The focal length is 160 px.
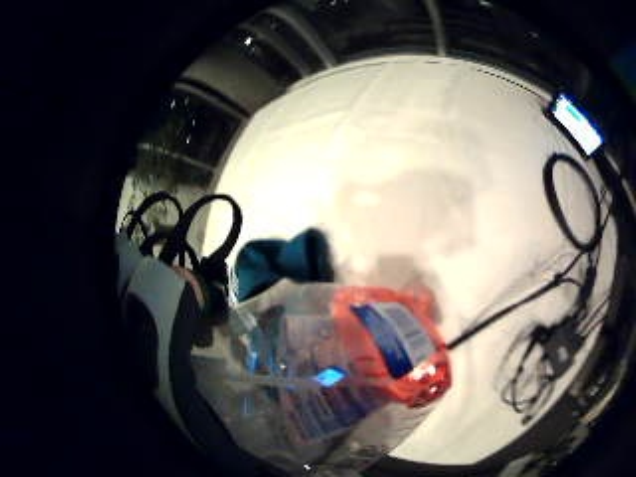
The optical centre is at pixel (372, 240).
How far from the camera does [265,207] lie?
293mm

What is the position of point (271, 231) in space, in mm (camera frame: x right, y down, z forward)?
(-194, -17, 272)

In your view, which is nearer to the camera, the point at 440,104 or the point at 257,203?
the point at 440,104

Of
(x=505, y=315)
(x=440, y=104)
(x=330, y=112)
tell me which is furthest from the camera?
(x=330, y=112)

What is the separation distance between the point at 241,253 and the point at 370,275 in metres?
0.217

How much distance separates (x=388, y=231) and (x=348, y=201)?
0.070 meters

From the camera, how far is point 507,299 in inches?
5.35

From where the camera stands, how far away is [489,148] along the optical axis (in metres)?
0.157

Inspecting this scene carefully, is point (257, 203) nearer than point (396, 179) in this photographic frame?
No

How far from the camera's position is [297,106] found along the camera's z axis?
0.346 meters

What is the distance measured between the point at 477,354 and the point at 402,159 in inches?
10.63

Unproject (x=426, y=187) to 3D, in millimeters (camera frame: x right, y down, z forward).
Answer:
(64, -64, 183)

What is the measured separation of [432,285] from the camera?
6.69 inches

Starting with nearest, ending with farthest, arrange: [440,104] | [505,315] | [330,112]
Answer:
[505,315] < [440,104] < [330,112]

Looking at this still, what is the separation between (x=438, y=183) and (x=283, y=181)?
282 mm

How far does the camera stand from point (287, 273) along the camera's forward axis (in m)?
0.209

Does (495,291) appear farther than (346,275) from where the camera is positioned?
No

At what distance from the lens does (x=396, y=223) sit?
190 mm

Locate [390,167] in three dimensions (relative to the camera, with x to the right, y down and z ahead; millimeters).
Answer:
(23, -96, 201)

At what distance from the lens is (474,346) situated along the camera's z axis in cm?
14.3

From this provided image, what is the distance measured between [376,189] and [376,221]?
0.042 meters

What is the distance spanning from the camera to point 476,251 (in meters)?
0.157

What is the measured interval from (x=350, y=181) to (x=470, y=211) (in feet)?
0.526
